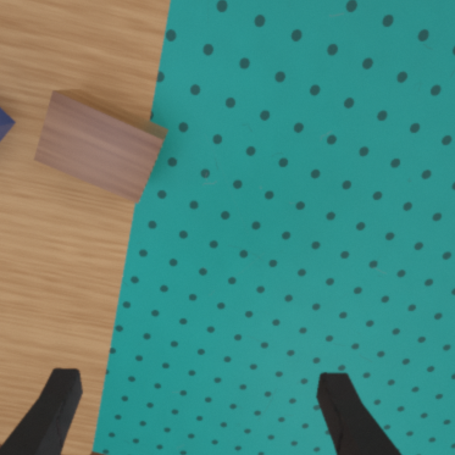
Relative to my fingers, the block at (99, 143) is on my left.
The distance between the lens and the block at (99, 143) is 18.6 centimeters.
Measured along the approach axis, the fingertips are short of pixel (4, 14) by 13.1 centimeters.
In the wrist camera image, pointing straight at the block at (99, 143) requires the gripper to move up.
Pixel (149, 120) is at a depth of 22.5 centimeters.
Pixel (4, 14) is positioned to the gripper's left.
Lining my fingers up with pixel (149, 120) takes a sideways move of 3.0 centimeters to the left.
